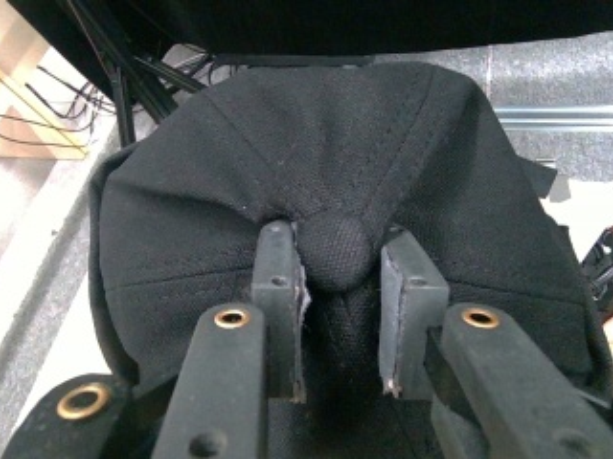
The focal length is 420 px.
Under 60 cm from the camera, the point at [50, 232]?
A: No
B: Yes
A
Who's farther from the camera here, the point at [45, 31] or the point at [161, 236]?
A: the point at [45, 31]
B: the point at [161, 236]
A
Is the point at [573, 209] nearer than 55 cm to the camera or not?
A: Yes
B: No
A
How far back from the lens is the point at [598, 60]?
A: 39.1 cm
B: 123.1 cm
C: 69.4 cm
B
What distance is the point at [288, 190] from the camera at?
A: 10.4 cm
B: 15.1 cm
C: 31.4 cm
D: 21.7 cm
A
